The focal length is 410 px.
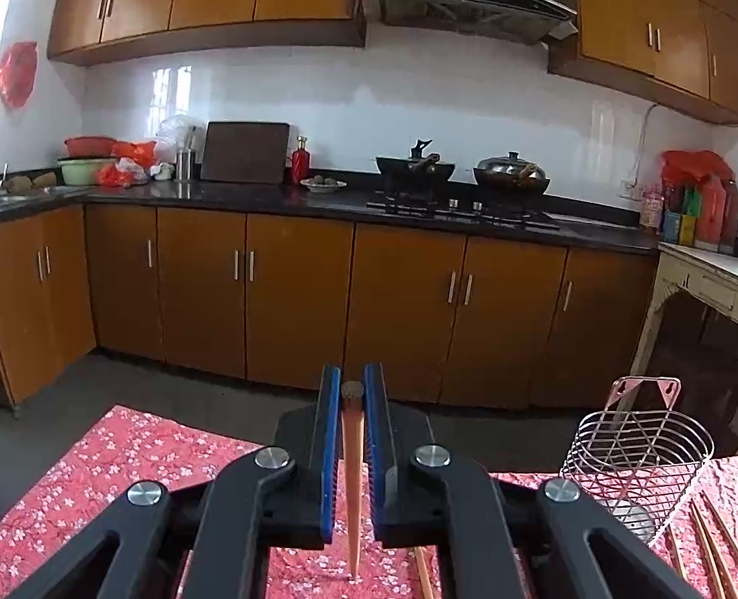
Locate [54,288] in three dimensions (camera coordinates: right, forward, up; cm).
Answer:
(-120.3, 126.1, 2.2)

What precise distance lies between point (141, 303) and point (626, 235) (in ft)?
6.683

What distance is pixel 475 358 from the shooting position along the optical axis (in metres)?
1.468

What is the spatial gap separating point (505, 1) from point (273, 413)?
1743 millimetres

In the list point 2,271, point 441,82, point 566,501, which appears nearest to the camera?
point 566,501

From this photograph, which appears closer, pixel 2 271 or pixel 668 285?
pixel 2 271

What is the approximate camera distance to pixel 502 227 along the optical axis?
4.324 feet

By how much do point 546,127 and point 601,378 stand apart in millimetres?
1139

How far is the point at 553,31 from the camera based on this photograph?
1337 mm

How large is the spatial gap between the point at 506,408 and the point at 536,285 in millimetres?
512

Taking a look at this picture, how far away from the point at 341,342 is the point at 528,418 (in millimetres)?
820

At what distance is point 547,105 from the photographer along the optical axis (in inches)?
64.83

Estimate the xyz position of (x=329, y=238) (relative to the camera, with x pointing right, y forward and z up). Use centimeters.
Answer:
(-13.1, 135.2, 20.0)

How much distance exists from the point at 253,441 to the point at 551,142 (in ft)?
5.813

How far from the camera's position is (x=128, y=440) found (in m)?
0.384

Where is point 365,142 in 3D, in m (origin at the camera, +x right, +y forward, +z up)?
(-0.013, 1.769, 0.702)

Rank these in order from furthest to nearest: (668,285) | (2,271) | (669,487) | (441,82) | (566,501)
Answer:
(441,82), (668,285), (2,271), (669,487), (566,501)

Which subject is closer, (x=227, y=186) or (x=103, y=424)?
(x=103, y=424)

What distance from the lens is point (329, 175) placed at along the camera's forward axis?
5.939ft

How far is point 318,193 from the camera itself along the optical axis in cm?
158.6

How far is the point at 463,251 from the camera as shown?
133.6 cm

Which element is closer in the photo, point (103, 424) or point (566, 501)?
point (566, 501)

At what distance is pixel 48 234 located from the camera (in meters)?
1.185
